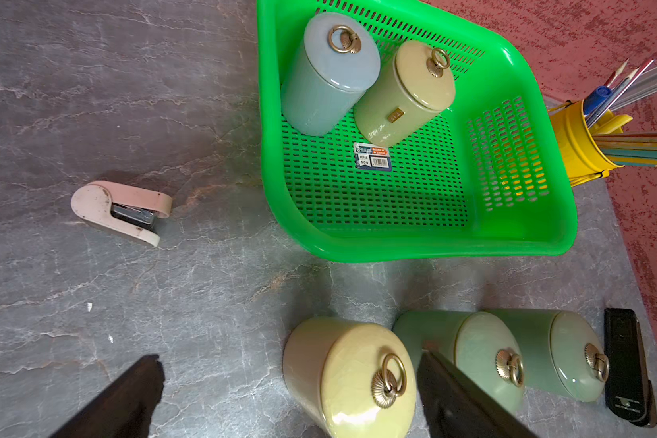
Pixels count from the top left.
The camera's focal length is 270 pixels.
Wider than 10 centimeters? I mean the pale blue canister at (337, 61). Answer yes or no.
no
I'm trying to figure out if the label at (371, 155) or the pink stapler is closer to the camera. Which?
the pink stapler
Which of the pale blue canister at (337, 61) and the tan canister at (342, 357) is the camera farther from?
the pale blue canister
